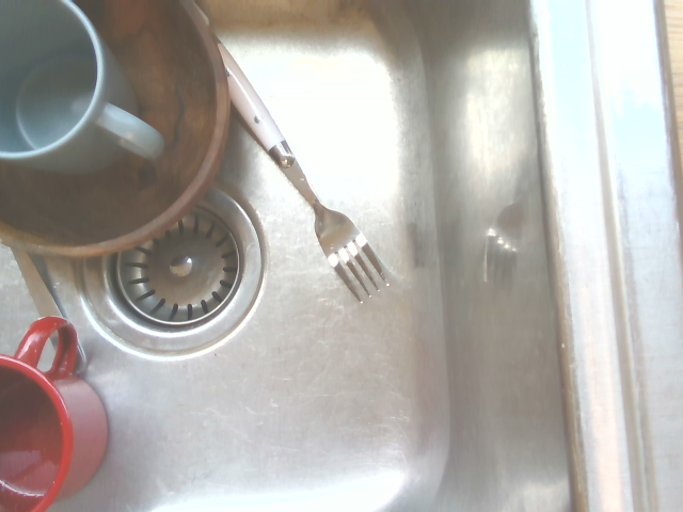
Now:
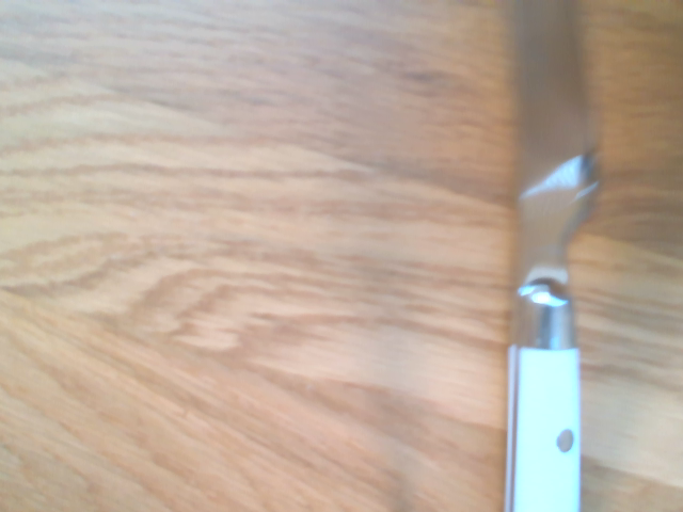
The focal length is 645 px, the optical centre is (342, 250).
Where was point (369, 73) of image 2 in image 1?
out of view
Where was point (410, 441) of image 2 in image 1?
out of view
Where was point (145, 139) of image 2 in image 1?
out of view
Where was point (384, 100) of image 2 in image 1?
out of view
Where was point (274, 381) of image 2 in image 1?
out of view
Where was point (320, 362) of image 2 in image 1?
out of view
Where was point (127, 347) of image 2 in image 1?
out of view
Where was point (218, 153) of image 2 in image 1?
out of view
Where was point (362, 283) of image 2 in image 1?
out of view
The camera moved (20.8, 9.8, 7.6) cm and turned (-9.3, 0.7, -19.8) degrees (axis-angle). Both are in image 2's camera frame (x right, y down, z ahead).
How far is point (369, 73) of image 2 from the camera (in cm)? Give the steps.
In image 1: out of view, so can't triangulate
Depth by eye: about 14.7 cm
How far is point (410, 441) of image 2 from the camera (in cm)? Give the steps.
In image 1: out of view, so can't triangulate
Depth by eye: about 15.2 cm
